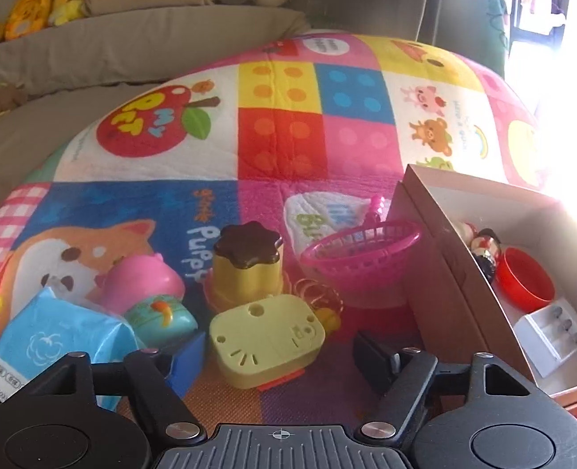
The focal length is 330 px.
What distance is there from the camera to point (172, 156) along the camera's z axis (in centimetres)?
32.2

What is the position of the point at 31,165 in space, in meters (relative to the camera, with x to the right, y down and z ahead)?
(-0.521, -0.149, 0.517)

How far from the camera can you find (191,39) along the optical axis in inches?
36.10

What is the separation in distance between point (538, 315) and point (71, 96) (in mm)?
1248

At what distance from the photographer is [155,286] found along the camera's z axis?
0.546ft

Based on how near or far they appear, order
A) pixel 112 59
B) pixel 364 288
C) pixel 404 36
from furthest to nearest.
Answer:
pixel 112 59
pixel 404 36
pixel 364 288

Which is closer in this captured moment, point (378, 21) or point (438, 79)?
point (438, 79)

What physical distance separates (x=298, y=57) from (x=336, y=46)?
79 mm

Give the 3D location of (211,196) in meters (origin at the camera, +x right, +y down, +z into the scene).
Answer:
(-0.071, -0.035, 0.300)

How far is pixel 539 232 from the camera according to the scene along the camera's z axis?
283 millimetres

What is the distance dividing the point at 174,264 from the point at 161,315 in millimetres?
76

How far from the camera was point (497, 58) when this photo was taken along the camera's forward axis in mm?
1092

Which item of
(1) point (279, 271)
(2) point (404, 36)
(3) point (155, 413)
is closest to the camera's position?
(3) point (155, 413)

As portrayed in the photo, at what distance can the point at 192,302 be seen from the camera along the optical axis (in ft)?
0.655

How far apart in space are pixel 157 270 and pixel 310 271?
10.7 cm

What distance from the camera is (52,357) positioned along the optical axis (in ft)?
0.350

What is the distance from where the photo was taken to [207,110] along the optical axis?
348 mm

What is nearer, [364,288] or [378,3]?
[364,288]

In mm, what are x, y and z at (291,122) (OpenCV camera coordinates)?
(4, -128, 366)

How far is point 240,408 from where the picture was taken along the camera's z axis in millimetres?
148

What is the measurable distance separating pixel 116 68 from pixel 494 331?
1.224 meters

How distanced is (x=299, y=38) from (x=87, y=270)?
0.471 metres

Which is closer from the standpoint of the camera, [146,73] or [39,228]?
[39,228]
